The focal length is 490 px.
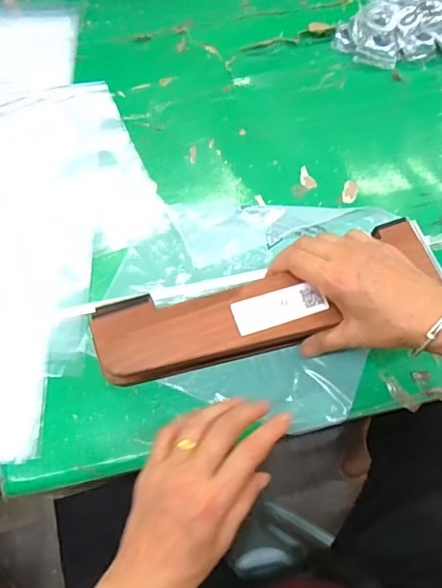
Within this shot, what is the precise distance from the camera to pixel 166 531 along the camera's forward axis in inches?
12.80

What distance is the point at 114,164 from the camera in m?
0.520

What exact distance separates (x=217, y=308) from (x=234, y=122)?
240mm

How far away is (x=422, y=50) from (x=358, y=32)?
0.246 ft

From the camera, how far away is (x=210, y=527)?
0.325 meters

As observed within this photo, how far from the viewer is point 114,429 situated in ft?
1.403

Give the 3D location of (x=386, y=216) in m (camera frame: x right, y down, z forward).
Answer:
(0.169, -0.079, 0.498)

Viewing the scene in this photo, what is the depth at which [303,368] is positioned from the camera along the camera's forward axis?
44.9 centimetres

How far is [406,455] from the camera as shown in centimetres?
50.1

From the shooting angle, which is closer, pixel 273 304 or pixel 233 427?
pixel 233 427

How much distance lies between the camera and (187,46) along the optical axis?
57.8 cm

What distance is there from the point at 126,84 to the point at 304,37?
0.211 metres

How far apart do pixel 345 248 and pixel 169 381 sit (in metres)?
0.197

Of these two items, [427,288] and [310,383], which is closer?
[427,288]

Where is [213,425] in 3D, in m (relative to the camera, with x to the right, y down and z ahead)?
(-0.005, 0.099, 0.357)

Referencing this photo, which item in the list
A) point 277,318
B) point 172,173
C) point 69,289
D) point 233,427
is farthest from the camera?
point 172,173

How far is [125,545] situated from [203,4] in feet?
1.916

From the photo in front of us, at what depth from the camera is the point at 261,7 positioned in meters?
0.602

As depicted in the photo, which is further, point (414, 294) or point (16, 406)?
point (16, 406)

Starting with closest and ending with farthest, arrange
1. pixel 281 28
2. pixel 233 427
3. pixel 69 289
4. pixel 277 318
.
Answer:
1. pixel 233 427
2. pixel 277 318
3. pixel 69 289
4. pixel 281 28

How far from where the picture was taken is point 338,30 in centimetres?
57.2

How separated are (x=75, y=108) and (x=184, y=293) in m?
0.230

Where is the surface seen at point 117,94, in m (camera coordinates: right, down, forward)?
(-0.112, -0.216, 0.554)
